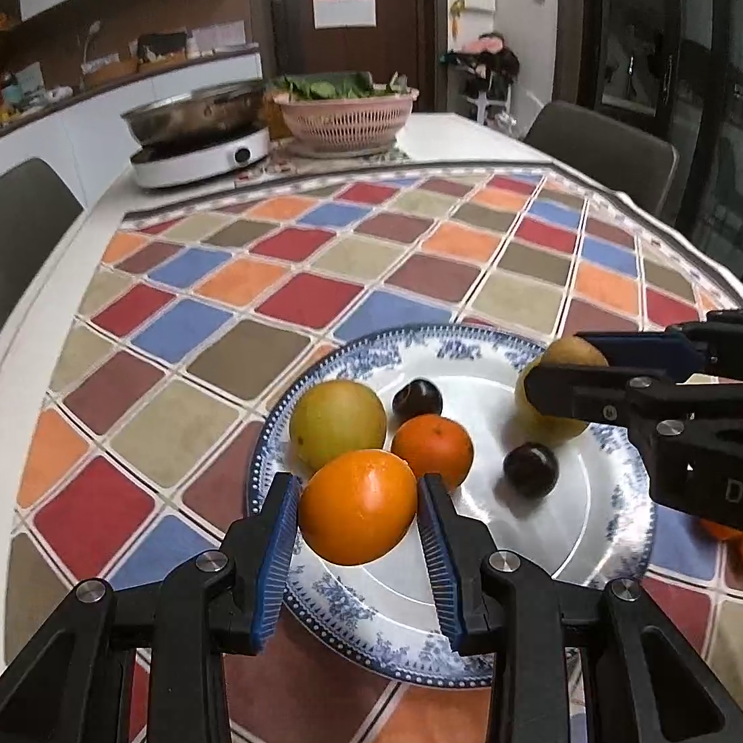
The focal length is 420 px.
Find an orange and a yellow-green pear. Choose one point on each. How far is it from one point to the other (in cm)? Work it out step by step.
Orange: pixel (358, 506), depth: about 10.1 cm
Yellow-green pear: pixel (336, 424), depth: about 18.3 cm
Offset in the image plane: about 1.6 cm
Depth offset = 18.3 - 10.1 = 8.2 cm
Total distance = sqrt(offset in the image plane^2 + depth offset^2) = sqrt(1.6^2 + 8.2^2) = 8.4 cm
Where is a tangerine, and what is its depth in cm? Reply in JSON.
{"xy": [432, 449], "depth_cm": 18.3}
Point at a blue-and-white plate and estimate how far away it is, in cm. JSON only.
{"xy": [597, 548], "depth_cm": 16.5}
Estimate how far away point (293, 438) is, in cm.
18.9
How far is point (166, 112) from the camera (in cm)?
48.3
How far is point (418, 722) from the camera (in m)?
0.125
